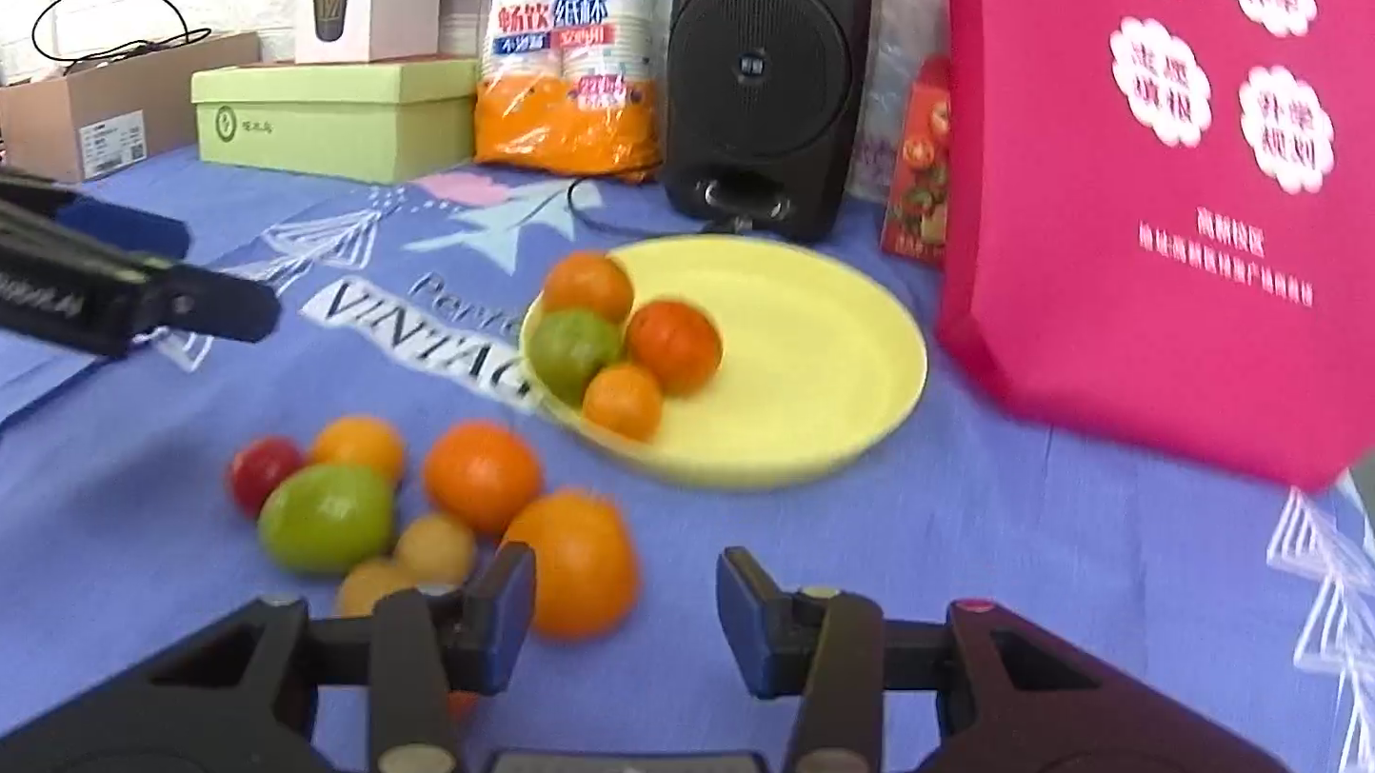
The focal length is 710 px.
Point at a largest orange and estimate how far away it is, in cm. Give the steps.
Position in the image: (578, 561)
Endpoints: (550, 493), (601, 636)
Size in the image = sqrt((601 - 550)^2 + (636 - 493)^2) = 152 px
True size: about 4.3 cm
Depth = focal length * true size / size in the image = 710 * 4.3 / 152 = 20.1 cm
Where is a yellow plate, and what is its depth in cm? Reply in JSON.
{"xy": [804, 348], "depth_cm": 33.5}
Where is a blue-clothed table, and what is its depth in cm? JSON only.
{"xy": [1043, 538], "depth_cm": 23.6}
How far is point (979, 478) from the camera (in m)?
0.264
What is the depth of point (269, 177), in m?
0.530
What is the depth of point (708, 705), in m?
0.182
